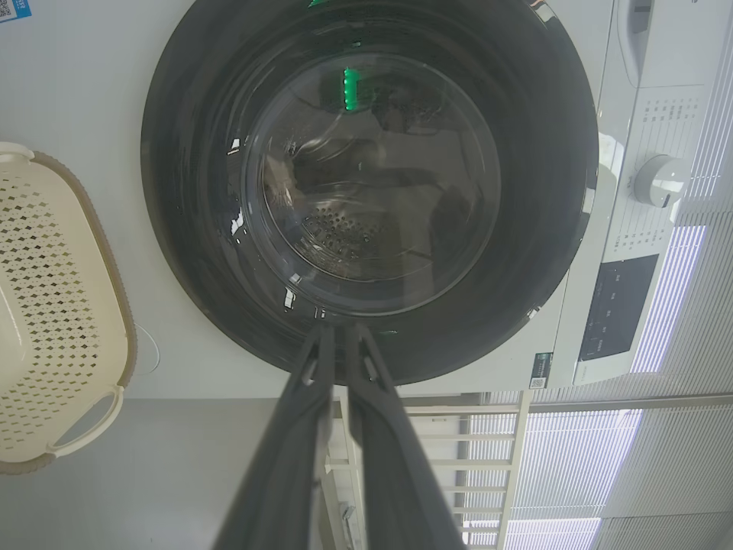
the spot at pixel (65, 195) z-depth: 0.42 m.
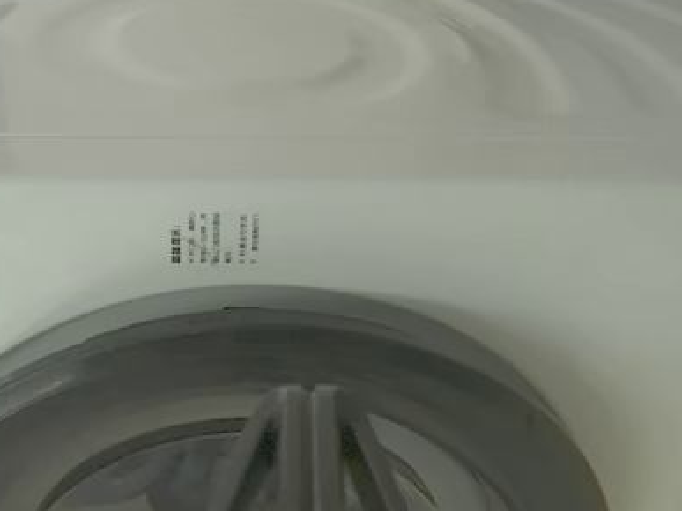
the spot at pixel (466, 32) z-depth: 0.73 m.
